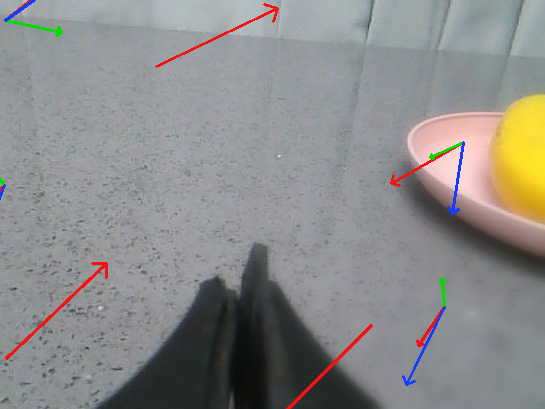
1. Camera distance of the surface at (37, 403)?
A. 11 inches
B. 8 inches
B.
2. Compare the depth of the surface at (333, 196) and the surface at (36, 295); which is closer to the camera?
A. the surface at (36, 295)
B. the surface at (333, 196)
A.
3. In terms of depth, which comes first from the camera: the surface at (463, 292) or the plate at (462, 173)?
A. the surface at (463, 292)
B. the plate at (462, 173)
A.
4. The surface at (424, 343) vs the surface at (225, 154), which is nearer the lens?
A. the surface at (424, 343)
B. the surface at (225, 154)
A.
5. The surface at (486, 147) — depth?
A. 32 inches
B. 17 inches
B.
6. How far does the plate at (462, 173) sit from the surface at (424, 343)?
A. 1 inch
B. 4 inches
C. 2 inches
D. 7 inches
D.
